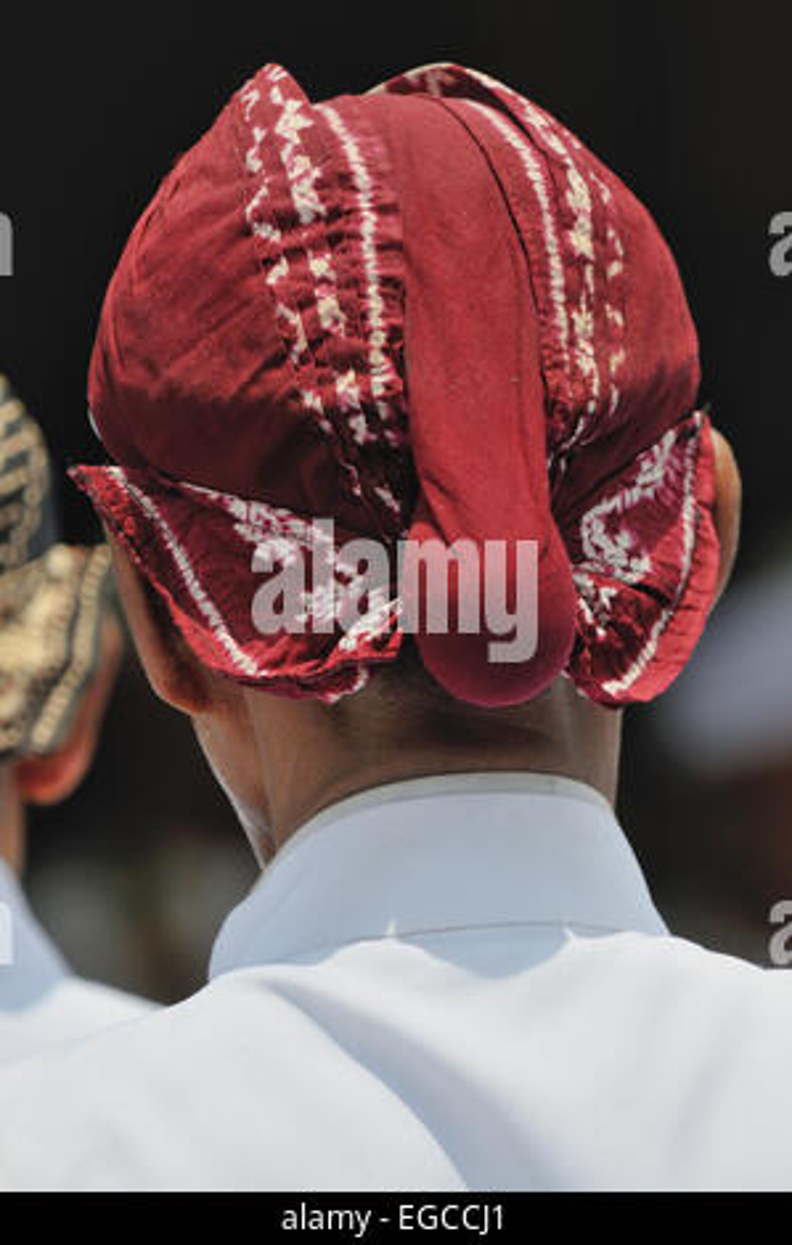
the white shirt collar at (443, 870)–the batik head cloth at (409, 388) distance = 0.144 m
width across the batik head cloth at (409, 388) = 0.196 m
estimated width of the white shirt collar at (443, 870) = 0.045 m
